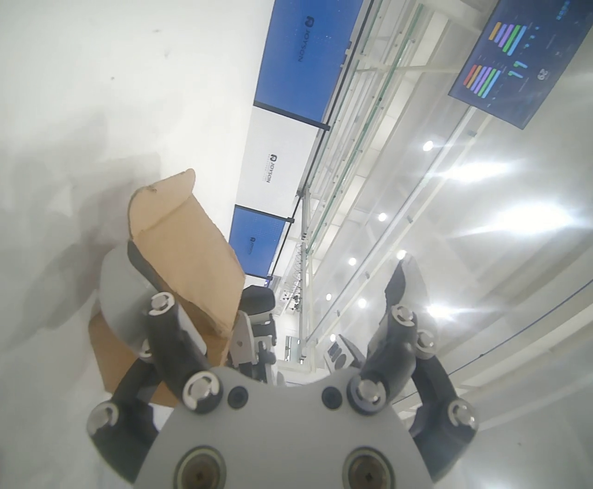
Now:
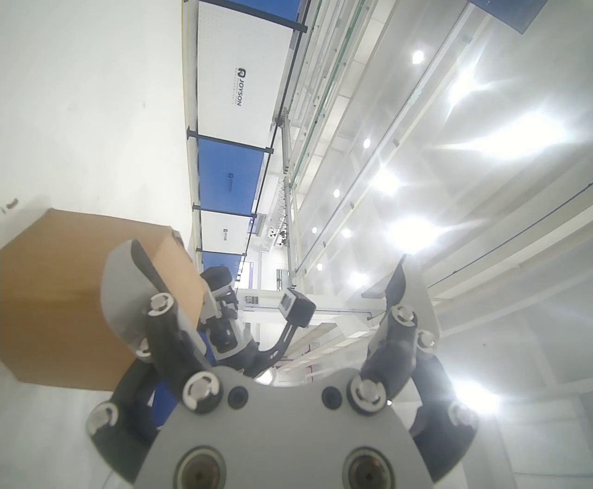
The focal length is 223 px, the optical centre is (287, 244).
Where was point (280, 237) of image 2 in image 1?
[293, 301]
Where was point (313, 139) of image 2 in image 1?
[331, 211]
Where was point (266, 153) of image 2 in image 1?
[287, 222]
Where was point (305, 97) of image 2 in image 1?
[325, 175]
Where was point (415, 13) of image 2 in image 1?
[424, 111]
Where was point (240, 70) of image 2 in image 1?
[272, 156]
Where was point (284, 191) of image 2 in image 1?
[300, 256]
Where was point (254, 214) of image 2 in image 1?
[270, 276]
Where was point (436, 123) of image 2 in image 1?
[448, 203]
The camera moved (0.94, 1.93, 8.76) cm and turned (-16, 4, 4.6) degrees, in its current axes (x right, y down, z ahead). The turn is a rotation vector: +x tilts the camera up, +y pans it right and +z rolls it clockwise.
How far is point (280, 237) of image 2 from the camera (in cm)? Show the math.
Match in image 1: (293, 301)
Lens distortion: small
Without the rotation = (293, 301) rotated by (16, -4, -4.6) degrees = (279, 238)
Parallax in x = 279 - 280 = -1 px, too small to triangulate
Depth ≈ 740.9 cm
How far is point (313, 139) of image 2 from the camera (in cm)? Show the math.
Match in image 1: (331, 211)
Lens distortion: small
Without the rotation = (331, 211) rotated by (16, -4, -4.6) degrees = (312, 140)
Parallax in x = 312 - 313 = -1 px, too small to triangulate
Depth ≈ 572.0 cm
